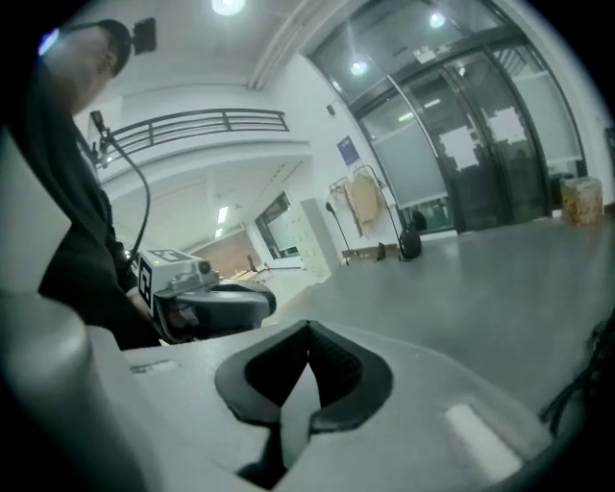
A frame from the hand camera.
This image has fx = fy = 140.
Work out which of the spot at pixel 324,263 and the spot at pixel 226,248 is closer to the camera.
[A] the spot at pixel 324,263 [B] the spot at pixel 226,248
A
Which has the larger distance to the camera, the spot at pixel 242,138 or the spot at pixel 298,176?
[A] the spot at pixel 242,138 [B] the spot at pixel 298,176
B
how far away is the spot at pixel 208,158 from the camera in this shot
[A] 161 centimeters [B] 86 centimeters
A
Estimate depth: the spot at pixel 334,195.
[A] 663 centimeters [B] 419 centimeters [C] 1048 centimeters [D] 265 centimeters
D
